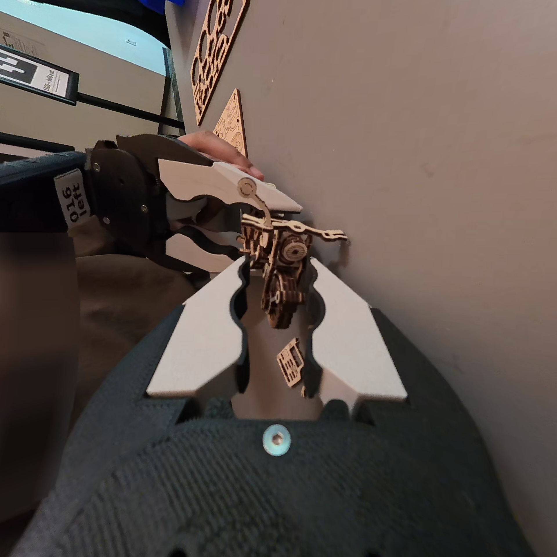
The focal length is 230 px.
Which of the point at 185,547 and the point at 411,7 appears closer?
the point at 185,547

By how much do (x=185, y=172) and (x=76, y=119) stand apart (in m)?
4.05

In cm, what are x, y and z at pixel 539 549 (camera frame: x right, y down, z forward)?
(9.3, 9.7, 8.3)

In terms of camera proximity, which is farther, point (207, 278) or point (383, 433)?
point (207, 278)

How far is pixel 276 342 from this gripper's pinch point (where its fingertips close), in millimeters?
97

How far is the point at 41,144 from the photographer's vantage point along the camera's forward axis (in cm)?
62.1

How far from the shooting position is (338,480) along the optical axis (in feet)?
0.14

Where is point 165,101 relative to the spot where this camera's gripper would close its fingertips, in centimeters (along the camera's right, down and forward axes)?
(-174.7, -271.3, 345.2)

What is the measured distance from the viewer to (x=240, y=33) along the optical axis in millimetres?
233

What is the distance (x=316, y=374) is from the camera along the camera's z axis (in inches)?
2.85

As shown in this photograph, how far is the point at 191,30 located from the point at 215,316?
476 mm

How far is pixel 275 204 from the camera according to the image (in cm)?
15.7

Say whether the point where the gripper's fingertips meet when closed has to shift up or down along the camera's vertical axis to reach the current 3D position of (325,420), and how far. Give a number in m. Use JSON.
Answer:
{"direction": "down", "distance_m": 0.049}

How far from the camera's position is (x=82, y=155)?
0.18 meters

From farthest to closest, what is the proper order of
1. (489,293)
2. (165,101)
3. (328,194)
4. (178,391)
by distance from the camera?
1. (165,101)
2. (328,194)
3. (489,293)
4. (178,391)

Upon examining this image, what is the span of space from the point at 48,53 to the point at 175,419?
4497 mm

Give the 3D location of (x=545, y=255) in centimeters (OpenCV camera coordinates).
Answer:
(8.9, -0.8, 7.8)

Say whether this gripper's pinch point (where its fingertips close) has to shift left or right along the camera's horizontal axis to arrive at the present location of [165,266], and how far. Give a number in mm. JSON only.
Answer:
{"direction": "left", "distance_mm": 98}

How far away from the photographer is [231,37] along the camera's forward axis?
24.0cm

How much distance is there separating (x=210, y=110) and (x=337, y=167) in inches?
10.18

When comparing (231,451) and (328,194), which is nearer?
(231,451)

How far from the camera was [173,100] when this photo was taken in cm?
344.5

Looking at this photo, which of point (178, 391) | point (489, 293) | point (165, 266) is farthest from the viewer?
point (165, 266)

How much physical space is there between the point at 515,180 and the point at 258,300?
196 millimetres

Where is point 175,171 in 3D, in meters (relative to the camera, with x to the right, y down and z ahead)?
(-0.070, -0.073, 0.159)

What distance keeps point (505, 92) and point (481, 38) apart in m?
0.02

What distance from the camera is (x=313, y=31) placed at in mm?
155
